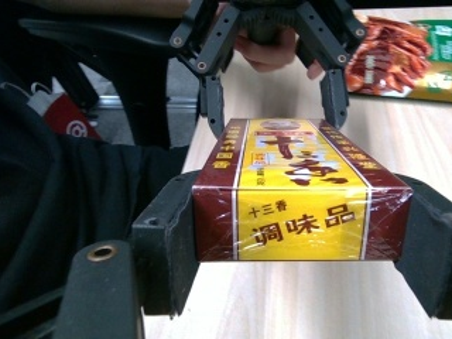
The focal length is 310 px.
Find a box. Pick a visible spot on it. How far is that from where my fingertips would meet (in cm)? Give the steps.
Where the fingertips would meet: at (288, 187), depth ≈ 11.2 cm
Box: at (298, 199), depth ≈ 8.1 cm
Ahead = object depth − fingertip depth = 8.1 − 11.2 = -3.1 cm
Right of the fingertips ≈ 0.0 cm
Down from the fingertips ≈ 0.1 cm
Straight-line distance = √(ahead² + right² + down²) = √((-3.1)² + 0.0² + 0.1²) = 3.1 cm
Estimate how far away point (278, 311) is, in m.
0.199
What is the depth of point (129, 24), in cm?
33.7
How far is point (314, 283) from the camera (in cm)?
20.9
